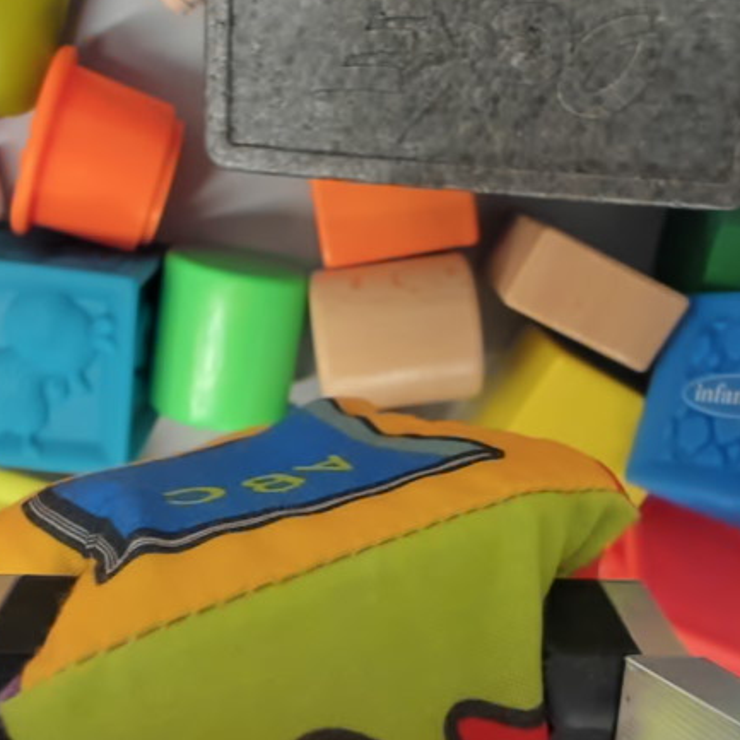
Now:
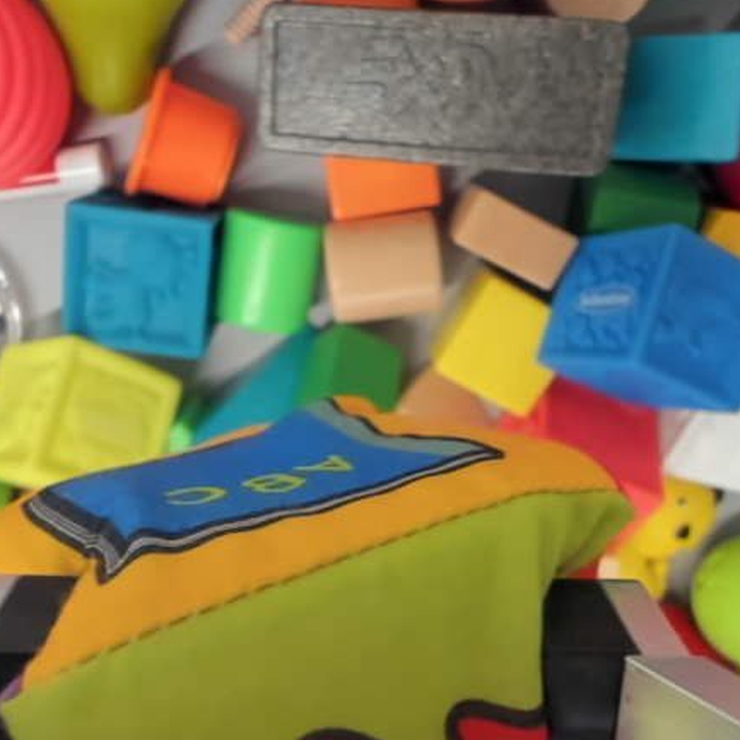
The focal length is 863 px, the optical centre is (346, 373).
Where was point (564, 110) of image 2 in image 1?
[688, 106]
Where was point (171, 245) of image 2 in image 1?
[77, 312]
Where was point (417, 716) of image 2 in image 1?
moved
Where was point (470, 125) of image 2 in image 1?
[536, 131]
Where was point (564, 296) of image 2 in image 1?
[668, 383]
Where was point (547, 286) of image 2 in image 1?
[641, 367]
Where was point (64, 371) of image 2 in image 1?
out of view
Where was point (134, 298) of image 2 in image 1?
[22, 391]
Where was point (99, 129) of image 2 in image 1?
out of view
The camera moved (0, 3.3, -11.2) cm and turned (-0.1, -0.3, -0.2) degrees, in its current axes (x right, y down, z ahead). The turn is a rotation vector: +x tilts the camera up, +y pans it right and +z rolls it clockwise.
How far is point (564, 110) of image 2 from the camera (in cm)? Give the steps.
Match in image 1: (688, 106)
Lens distortion: small
Without the rotation = (688, 106) rotated by (0.1, 0.3, 0.2) degrees = (694, 105)
Shift in x = 694 − 564 = 130 px
Pixels from centre = 694 − 346 = 348 px
Depth = (focal length × move right − pixels from centre × move ahead) / shift = (863 × 0 − 348 × (-11.2)) / 130 = (0 − (-3897.6)) / 130 = 3897.6 / 130 = 30.0 cm
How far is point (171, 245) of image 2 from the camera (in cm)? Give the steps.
Match in image 1: (77, 312)
Lens distortion: small
Without the rotation = (77, 312) rotated by (0.1, 0.3, 0.2) degrees = (82, 310)
Shift in x = 82 − 171 = -89 px
Pixels from centre = 82 − 346 = -264 px
Depth = (focal length × move right − pixels from centre × move ahead) / shift = (863 × 0 − (-264) × (-11.2)) / (-89) = (0 − 2956.8) / (-89) = -2956.8 / (-89) = 33.2 cm
